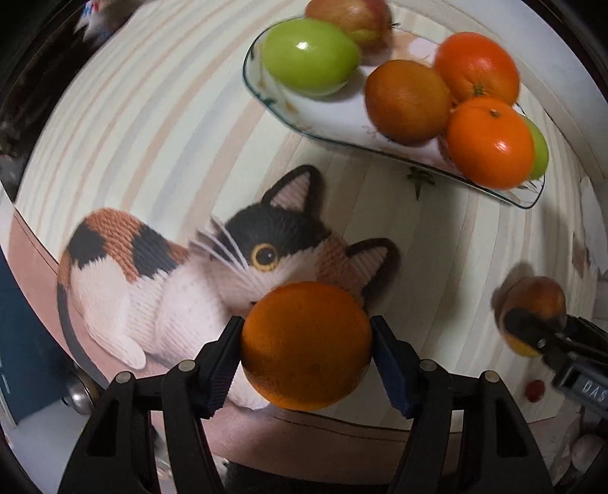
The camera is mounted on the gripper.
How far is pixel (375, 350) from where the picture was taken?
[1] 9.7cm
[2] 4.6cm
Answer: 1
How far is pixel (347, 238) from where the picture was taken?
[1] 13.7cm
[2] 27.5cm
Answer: 1
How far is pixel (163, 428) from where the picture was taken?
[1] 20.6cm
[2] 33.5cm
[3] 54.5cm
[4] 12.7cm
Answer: 4
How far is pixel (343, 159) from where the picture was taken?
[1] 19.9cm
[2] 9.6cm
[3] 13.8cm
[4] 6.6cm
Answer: 3
